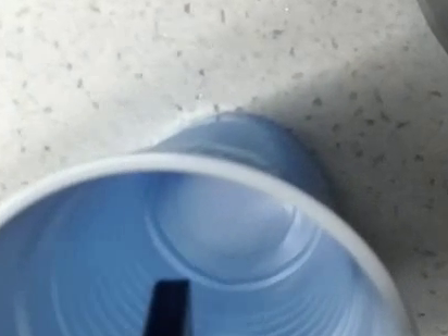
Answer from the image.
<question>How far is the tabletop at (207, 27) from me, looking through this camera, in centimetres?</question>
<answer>About 24.4 cm from the camera.</answer>
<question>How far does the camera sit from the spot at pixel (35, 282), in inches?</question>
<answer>Somewhere near 7.2 in.</answer>
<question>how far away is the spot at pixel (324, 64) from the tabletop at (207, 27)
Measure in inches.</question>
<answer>It's about 1.5 in.</answer>
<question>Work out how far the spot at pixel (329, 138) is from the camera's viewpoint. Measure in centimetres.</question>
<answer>Looks like 25.0 cm.</answer>
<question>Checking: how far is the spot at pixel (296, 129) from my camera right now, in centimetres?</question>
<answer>The depth is 25.0 cm.</answer>
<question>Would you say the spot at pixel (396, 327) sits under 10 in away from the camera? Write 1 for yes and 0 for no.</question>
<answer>1</answer>
